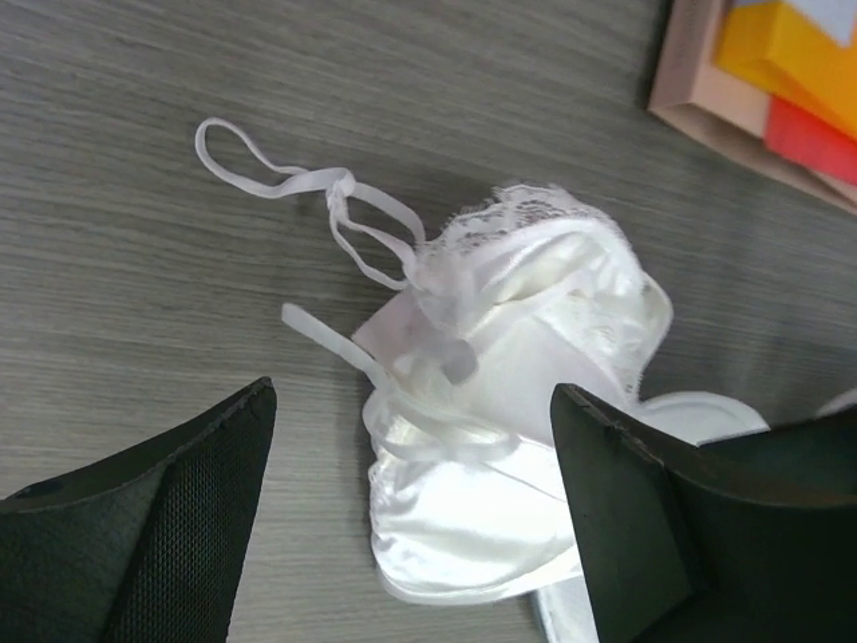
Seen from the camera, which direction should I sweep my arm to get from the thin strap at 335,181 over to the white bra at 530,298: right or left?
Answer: Right
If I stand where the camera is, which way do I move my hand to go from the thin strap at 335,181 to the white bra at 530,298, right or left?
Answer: Right
